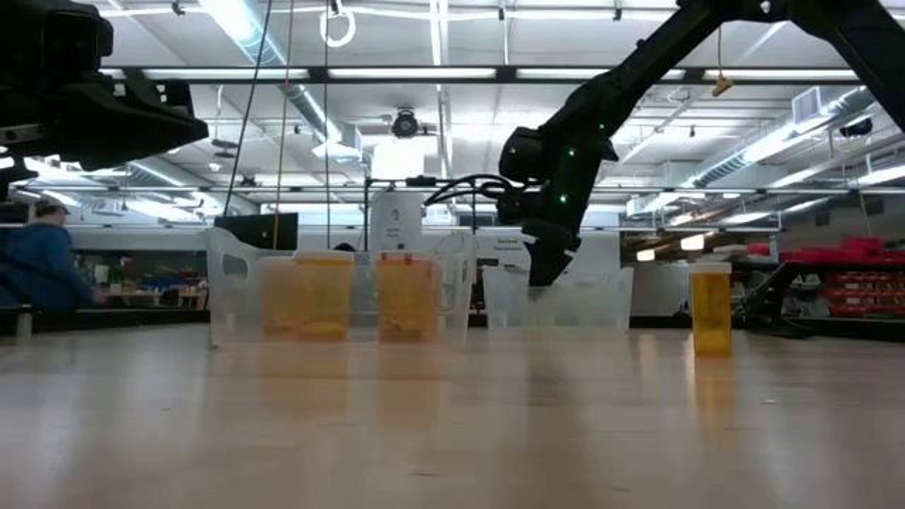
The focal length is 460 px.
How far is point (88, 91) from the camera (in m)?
0.320
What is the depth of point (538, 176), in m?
0.634
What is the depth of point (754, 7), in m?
0.528
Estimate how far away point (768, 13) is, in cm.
52.7
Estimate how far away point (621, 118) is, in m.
0.597
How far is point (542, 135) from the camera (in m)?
0.634
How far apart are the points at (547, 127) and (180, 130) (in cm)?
42.3
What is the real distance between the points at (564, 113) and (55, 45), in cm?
49.3
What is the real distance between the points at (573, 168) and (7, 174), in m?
0.526
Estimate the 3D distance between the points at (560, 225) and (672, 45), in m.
0.248
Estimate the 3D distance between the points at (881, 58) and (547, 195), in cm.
33.9
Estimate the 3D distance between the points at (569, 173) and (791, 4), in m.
0.284
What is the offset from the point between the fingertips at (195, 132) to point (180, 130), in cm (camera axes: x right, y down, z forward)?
-0.6, 0.1, -0.9
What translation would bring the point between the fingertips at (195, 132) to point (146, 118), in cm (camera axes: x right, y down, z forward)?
-2.7, -0.6, -1.5
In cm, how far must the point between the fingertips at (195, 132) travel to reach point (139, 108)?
5.8
